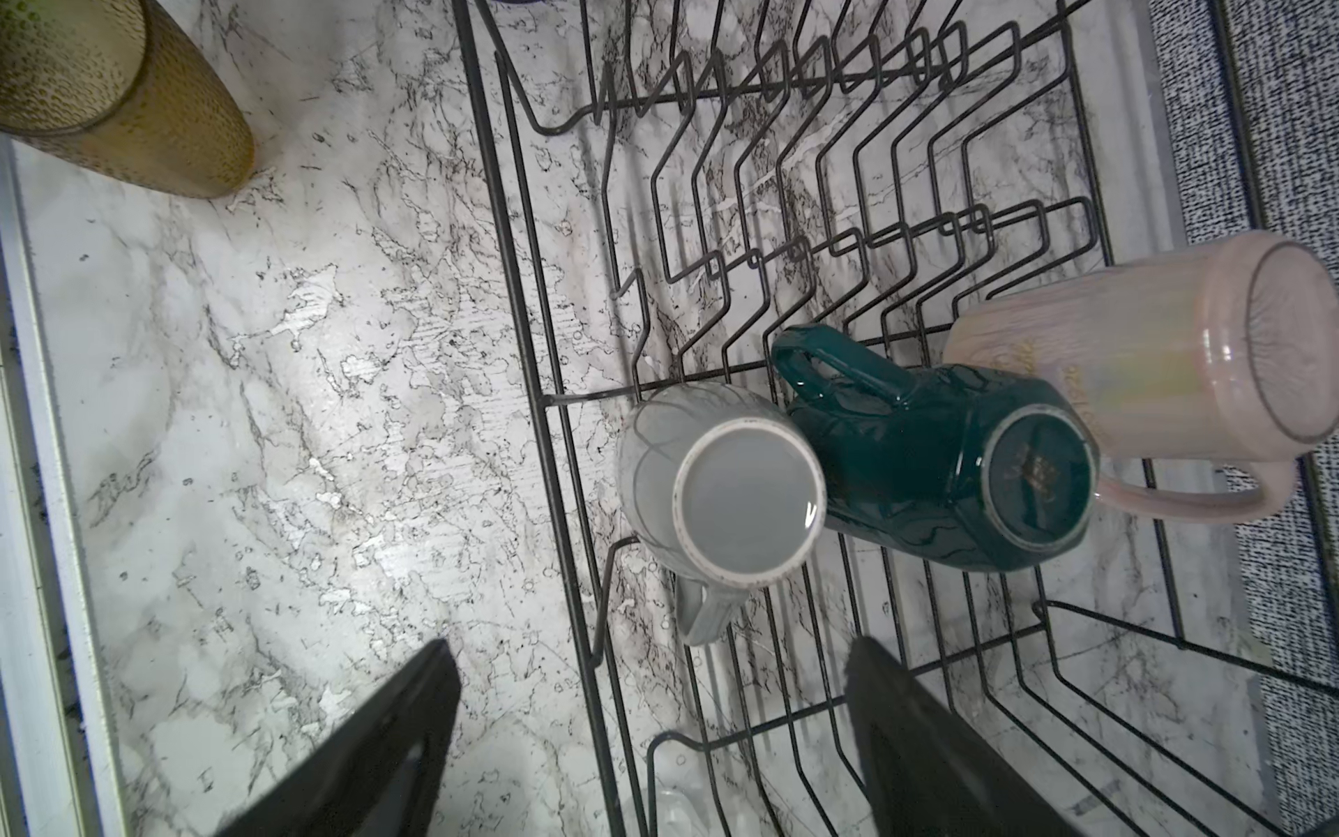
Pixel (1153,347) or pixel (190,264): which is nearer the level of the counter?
Pixel (190,264)
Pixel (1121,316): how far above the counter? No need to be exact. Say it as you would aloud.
Twelve centimetres
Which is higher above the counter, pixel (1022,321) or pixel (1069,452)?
Pixel (1069,452)
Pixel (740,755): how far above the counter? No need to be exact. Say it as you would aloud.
Zero centimetres
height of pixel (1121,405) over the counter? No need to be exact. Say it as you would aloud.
Thirteen centimetres
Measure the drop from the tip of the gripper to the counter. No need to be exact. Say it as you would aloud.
Eighteen centimetres
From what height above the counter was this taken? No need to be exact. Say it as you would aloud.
Twenty-eight centimetres
